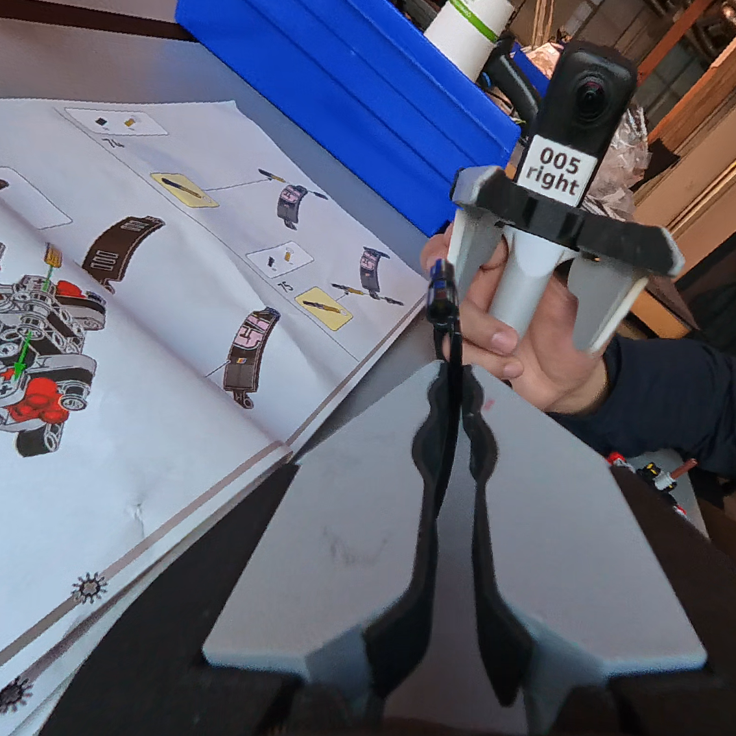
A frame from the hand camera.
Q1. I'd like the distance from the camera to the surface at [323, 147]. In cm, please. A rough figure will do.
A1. About 49 cm.

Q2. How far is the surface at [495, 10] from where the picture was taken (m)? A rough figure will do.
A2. About 0.62 m.

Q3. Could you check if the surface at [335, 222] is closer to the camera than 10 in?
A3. Nope.

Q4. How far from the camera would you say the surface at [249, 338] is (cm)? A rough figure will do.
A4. About 25 cm.

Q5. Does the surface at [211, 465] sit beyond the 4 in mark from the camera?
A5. Yep.

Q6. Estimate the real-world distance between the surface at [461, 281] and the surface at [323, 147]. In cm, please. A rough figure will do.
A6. About 30 cm.

